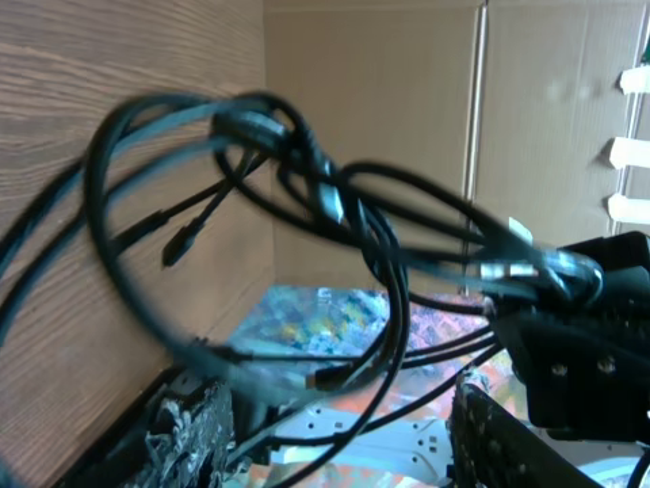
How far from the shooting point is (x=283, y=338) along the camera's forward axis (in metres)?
1.142

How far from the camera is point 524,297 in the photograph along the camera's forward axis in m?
0.178

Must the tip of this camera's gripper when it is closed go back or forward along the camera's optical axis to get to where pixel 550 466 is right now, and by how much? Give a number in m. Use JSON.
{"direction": "back", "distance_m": 0.036}

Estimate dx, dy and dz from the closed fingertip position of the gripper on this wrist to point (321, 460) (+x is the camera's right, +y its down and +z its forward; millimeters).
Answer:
(-7, 176, 331)

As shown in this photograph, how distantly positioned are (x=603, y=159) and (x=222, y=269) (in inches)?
30.92

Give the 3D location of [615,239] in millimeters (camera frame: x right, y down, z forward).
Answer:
(150, -2, 218)

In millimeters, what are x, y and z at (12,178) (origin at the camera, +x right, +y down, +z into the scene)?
(-243, -51, 353)

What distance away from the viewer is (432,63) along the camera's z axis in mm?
882

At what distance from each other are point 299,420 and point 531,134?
0.741 meters

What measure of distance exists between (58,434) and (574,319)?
440 millimetres

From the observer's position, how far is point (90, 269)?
44.0cm

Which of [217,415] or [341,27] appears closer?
[217,415]

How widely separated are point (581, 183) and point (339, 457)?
2.514ft

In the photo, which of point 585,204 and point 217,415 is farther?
point 585,204

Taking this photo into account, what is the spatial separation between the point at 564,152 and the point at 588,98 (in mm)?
112

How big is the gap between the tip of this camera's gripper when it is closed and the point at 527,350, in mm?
142

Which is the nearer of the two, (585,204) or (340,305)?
(585,204)

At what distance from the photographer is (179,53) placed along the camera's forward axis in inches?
23.33

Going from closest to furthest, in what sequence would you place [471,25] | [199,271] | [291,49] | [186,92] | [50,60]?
[50,60] → [186,92] → [199,271] → [471,25] → [291,49]

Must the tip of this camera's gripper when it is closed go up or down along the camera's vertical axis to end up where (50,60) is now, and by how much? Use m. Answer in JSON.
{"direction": "up", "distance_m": 0.190}

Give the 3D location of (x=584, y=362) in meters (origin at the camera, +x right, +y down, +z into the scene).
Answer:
(0.123, 0.056, 0.200)

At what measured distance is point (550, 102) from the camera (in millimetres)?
861

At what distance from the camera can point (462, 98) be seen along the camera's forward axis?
0.890 meters

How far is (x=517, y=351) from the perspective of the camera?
0.206 meters

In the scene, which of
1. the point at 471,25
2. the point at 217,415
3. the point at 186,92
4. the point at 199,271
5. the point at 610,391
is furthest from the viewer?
the point at 471,25

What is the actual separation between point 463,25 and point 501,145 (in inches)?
9.88

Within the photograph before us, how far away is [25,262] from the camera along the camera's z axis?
1.192ft
